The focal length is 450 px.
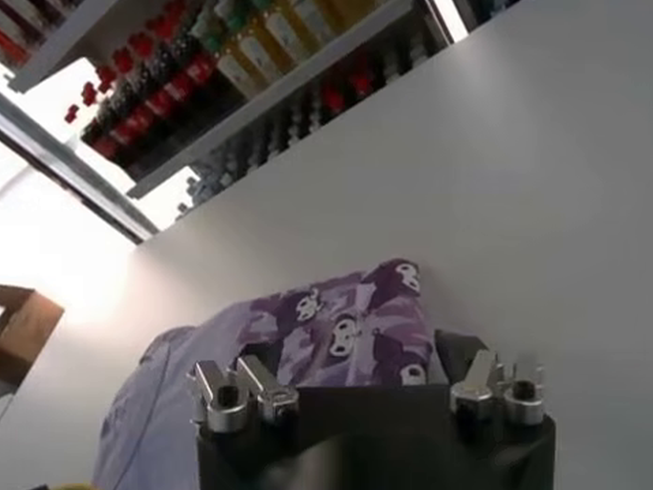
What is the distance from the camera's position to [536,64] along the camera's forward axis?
0.333 m

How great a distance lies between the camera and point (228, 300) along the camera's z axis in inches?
15.93

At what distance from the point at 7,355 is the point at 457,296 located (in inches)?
99.60

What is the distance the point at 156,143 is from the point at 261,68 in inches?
14.38

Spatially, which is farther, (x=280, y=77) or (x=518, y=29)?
(x=280, y=77)

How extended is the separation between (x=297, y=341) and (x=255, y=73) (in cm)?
91.0

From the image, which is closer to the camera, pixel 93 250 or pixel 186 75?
pixel 186 75

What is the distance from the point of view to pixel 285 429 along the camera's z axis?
152mm

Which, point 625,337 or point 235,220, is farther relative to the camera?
point 235,220

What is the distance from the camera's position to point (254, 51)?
0.994 meters

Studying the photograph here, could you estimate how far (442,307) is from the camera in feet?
0.817

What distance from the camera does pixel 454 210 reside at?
0.957 ft

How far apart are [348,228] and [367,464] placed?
0.237 metres

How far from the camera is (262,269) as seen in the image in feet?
1.310

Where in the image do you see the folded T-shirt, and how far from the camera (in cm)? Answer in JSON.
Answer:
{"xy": [319, 333], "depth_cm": 25.4}

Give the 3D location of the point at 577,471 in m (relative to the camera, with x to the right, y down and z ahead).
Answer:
(0.097, 0.087, 0.166)

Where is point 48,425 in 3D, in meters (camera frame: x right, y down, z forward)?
(-0.293, 0.190, 0.484)

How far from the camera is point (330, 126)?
1.633 ft
